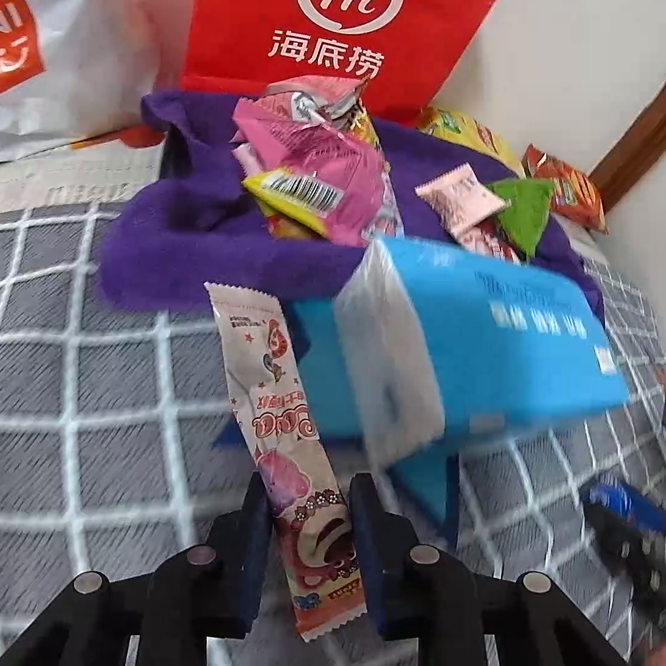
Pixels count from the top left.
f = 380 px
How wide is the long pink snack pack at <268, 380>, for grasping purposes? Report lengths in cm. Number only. 2.1
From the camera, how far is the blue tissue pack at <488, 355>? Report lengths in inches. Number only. 4.9
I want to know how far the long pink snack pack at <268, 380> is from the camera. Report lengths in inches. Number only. 4.7
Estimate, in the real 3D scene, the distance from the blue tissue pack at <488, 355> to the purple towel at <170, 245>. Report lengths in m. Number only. 0.129
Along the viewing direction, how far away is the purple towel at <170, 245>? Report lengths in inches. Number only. 5.3
